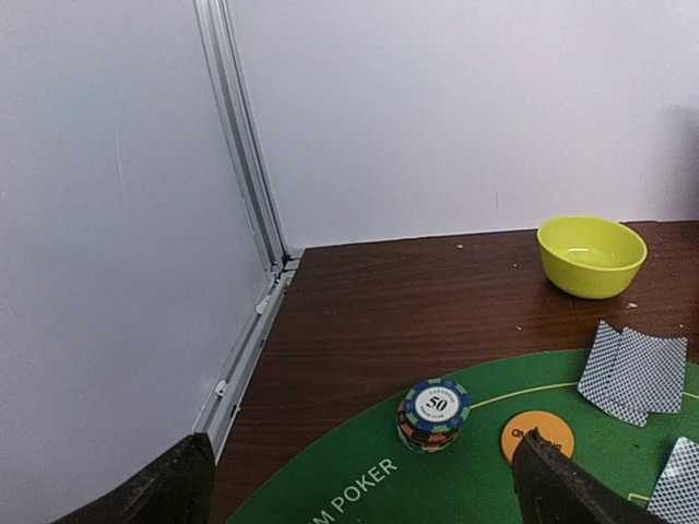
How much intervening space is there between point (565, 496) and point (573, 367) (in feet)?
0.718

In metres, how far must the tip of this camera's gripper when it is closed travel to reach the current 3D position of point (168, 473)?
0.052

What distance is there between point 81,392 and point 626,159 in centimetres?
62.5

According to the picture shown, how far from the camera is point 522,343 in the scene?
282 mm

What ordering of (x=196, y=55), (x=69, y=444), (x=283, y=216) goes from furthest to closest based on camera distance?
1. (x=283, y=216)
2. (x=196, y=55)
3. (x=69, y=444)

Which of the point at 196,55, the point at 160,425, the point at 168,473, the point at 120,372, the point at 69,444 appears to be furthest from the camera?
the point at 196,55

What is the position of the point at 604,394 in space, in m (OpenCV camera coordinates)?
(0.174, 0.087, 0.212)

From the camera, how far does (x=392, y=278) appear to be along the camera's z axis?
39.5cm

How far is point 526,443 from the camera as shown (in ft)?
0.283

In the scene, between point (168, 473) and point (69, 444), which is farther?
point (69, 444)

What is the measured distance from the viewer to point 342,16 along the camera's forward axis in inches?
13.97

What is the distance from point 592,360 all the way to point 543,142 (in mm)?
290

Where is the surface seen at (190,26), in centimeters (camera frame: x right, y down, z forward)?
(-19.2, -27.9, 32.2)

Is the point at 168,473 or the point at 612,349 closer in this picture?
the point at 168,473

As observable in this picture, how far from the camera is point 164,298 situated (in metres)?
0.293

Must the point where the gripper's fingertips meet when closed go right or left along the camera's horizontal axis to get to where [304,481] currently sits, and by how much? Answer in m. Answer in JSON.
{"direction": "left", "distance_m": 0.036}

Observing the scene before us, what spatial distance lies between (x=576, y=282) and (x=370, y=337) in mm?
192

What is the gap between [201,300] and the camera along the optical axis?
0.350 m

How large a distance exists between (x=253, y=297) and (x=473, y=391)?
31.9 centimetres

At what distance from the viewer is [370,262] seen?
43.4 cm

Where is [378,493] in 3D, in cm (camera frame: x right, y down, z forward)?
(1.1, 13.3, 19.3)

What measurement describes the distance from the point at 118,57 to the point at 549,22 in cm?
44.9

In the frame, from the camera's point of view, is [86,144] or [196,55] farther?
[196,55]

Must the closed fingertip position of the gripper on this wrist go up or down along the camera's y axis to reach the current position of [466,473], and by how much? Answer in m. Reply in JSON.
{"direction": "down", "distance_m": 0.070}

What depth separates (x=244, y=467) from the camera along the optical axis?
0.726 feet

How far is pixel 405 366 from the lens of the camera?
0.936ft

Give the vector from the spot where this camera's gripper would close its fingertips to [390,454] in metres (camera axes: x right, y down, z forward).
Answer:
(0.019, 0.065, 0.123)
